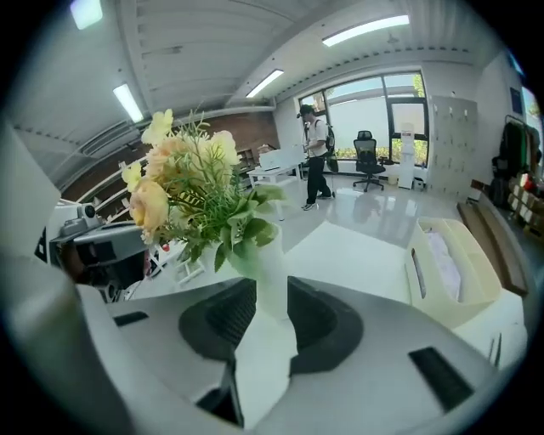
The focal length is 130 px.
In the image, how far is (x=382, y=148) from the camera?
228.1 centimetres

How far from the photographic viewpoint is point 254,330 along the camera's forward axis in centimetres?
21.5

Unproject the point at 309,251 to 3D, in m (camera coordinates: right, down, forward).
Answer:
(0.115, 0.111, 0.375)

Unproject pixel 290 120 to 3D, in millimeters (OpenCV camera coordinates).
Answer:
(609, -3197, 3707)

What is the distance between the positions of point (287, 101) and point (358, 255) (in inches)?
193.42

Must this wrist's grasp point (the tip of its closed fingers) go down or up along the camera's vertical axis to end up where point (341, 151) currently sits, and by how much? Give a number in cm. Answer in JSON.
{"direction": "up", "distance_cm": 187.5}

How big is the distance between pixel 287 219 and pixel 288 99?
404.8cm

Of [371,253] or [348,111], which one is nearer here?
[371,253]

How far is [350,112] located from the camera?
2422mm

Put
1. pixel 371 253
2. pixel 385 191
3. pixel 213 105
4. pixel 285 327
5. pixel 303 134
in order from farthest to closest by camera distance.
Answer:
pixel 303 134 > pixel 213 105 > pixel 385 191 > pixel 371 253 > pixel 285 327

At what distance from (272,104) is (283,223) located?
13.617 ft

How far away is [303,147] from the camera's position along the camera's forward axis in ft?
5.40

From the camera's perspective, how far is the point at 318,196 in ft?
7.78

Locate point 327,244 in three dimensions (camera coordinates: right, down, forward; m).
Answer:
(0.176, 0.092, 0.384)

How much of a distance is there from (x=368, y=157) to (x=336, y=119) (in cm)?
161.9

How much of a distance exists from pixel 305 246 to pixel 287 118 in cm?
476.8

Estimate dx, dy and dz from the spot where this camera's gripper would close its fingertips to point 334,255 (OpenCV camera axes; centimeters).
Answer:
(18.6, 6.1, 23.2)

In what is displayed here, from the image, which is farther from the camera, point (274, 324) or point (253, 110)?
point (253, 110)

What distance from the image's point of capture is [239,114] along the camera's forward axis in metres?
3.32

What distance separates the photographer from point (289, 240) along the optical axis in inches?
62.53

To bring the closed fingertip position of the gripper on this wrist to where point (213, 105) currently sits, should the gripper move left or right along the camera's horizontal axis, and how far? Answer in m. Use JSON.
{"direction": "left", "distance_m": 1.658}

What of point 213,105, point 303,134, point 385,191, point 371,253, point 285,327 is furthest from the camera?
point 303,134

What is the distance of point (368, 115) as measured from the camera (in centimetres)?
214.6

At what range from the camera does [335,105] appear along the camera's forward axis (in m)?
2.60

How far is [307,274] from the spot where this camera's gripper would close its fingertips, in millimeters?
246

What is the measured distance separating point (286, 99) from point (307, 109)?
9.936ft

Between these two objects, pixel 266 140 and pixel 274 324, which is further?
pixel 266 140
